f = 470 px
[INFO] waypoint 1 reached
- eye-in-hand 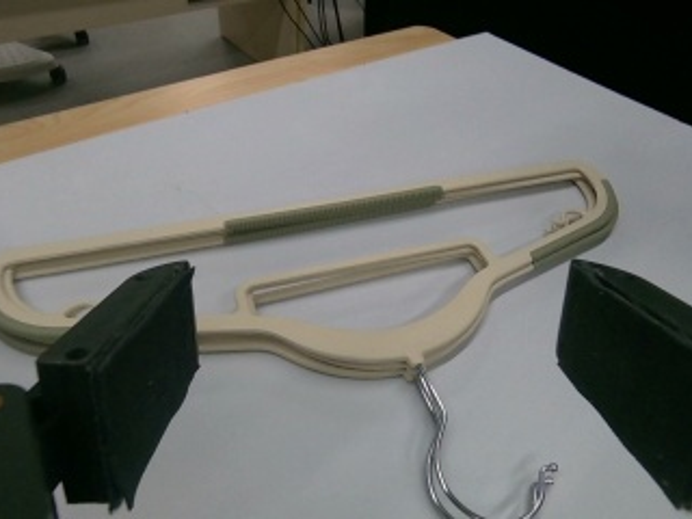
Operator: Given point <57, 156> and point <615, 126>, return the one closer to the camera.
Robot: point <57, 156>
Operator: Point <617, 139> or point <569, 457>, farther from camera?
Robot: point <617, 139>
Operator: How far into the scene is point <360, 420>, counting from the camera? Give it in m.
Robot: 0.221 meters
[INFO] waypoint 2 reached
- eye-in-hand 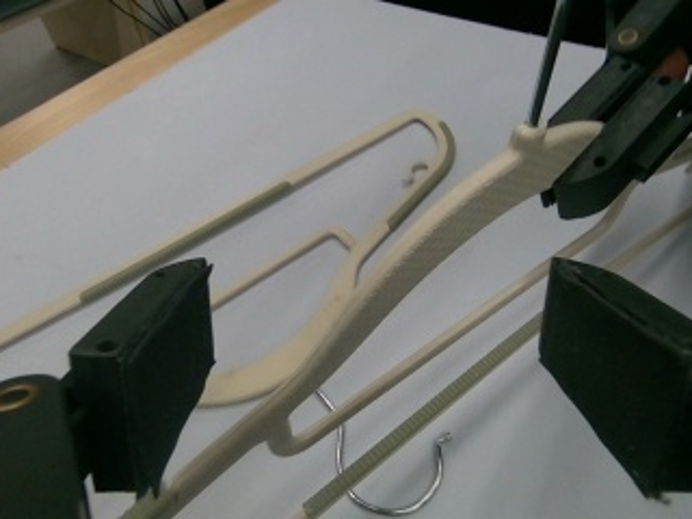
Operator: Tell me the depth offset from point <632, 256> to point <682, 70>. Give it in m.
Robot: -0.131 meters
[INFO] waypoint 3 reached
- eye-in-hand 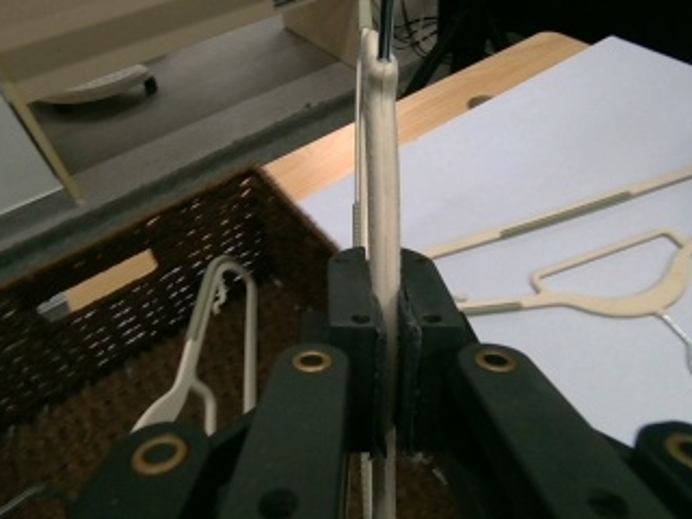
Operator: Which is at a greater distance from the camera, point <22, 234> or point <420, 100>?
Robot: point <22, 234>
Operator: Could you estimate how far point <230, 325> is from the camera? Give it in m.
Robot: 0.381 meters
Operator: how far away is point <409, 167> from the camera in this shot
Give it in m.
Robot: 0.514 meters
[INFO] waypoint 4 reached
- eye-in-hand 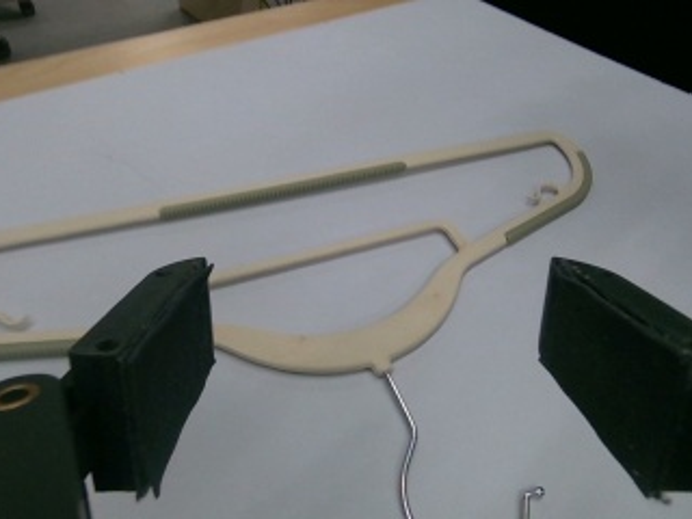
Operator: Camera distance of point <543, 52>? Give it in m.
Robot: 0.445 meters
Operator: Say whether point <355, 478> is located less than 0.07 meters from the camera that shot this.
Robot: no
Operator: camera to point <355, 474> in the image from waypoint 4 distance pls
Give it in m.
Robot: 0.173 meters
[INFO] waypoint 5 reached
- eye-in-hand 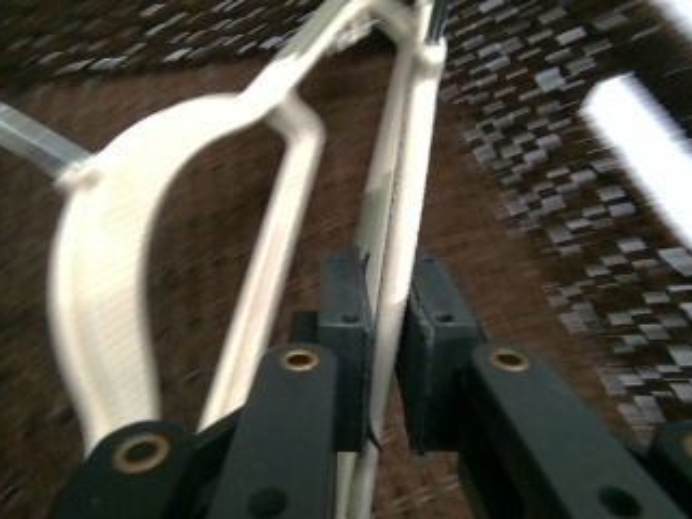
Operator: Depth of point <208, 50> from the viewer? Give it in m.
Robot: 0.270 meters
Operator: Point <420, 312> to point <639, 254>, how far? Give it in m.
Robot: 0.160 meters
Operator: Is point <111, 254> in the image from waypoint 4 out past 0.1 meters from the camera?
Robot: yes
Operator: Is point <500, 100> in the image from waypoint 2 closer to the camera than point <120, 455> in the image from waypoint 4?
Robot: no
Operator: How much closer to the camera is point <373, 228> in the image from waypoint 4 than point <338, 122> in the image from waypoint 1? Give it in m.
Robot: 0.146 meters
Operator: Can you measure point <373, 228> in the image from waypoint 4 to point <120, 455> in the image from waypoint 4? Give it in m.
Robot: 0.207 meters
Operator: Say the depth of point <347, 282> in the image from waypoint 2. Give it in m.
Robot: 0.270 meters
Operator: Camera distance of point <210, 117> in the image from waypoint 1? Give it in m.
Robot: 0.398 meters
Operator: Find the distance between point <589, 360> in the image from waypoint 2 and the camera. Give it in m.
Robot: 0.085 meters
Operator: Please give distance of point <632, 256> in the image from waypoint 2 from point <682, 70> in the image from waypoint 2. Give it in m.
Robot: 0.156 meters
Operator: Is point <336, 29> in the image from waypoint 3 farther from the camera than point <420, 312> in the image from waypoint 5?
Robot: yes
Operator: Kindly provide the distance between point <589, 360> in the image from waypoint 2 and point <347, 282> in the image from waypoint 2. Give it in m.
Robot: 0.190 meters
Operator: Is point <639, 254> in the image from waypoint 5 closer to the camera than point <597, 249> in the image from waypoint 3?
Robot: yes
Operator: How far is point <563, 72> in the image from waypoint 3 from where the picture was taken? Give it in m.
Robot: 0.634 meters
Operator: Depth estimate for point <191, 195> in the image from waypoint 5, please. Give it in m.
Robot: 0.235 meters
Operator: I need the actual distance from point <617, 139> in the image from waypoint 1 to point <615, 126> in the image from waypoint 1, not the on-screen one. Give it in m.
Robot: 0.024 meters
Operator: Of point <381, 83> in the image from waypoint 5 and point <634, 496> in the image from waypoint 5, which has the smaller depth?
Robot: point <634, 496> in the image from waypoint 5
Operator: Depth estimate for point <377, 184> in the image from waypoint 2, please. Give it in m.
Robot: 0.328 meters
